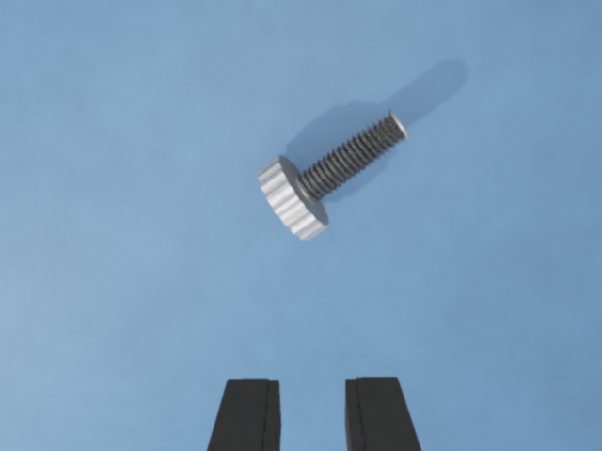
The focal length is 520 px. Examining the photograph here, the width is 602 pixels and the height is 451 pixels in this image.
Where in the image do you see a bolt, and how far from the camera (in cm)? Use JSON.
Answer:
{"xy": [324, 177], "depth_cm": 27.7}

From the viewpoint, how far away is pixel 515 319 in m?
0.343

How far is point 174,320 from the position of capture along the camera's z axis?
0.350 meters

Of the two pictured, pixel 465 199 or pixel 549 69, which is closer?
pixel 549 69

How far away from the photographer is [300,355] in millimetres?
358

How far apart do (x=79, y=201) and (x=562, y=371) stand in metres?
0.339

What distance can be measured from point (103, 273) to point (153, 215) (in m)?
0.056

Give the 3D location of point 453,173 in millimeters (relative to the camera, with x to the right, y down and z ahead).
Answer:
(90, -31, 305)

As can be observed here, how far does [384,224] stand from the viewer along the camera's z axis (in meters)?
0.319

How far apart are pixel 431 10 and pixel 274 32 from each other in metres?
0.083

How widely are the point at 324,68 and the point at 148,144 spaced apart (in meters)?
0.111

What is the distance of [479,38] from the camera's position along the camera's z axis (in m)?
0.276

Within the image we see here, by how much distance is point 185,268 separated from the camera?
0.334 meters

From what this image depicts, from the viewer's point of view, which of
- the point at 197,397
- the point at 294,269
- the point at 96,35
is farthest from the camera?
the point at 197,397

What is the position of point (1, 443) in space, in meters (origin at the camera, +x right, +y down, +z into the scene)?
(-0.230, 0.168, 0.398)

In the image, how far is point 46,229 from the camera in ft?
1.071

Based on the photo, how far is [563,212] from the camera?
0.313 meters

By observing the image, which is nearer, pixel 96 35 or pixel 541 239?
pixel 96 35
